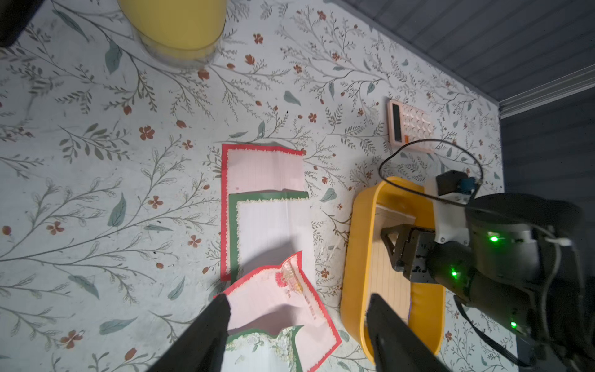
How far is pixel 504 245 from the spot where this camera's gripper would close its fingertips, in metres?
0.189

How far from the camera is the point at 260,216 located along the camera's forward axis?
0.287m

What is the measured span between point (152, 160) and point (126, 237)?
0.085 metres

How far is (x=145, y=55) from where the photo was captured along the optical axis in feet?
0.849

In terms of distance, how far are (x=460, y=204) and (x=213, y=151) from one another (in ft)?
1.058

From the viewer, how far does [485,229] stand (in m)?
0.185

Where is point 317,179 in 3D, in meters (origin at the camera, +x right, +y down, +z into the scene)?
(0.033, -0.010, 0.338)

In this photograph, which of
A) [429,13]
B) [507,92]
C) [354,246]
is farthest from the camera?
[507,92]

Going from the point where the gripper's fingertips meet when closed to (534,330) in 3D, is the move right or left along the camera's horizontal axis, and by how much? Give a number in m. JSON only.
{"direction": "right", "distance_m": 0.197}

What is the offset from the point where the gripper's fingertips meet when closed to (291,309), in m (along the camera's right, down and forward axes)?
(-0.007, 0.108, 0.192)

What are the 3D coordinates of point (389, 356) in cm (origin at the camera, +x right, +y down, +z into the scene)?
(3.4, 5.9, 7.7)

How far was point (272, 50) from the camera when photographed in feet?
1.093

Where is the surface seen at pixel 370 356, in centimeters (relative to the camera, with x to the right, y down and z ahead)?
(9.2, 19.8, 25.9)

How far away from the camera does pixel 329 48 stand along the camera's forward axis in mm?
381

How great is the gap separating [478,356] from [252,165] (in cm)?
59.3

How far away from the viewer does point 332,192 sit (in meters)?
0.345

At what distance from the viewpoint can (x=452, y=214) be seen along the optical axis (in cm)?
27.5

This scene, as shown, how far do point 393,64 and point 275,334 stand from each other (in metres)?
0.515

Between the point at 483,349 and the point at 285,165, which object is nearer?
the point at 285,165

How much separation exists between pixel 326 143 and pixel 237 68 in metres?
0.173

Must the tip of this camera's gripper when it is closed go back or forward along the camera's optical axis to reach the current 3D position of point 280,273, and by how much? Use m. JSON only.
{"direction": "forward", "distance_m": 0.180}

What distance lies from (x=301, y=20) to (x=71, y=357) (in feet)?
1.667

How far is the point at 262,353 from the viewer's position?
0.267 metres

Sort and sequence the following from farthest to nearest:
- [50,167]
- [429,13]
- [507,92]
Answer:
[507,92] > [429,13] > [50,167]

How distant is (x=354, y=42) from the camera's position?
40.9cm

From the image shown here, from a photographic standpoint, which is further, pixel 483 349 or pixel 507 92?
pixel 507 92
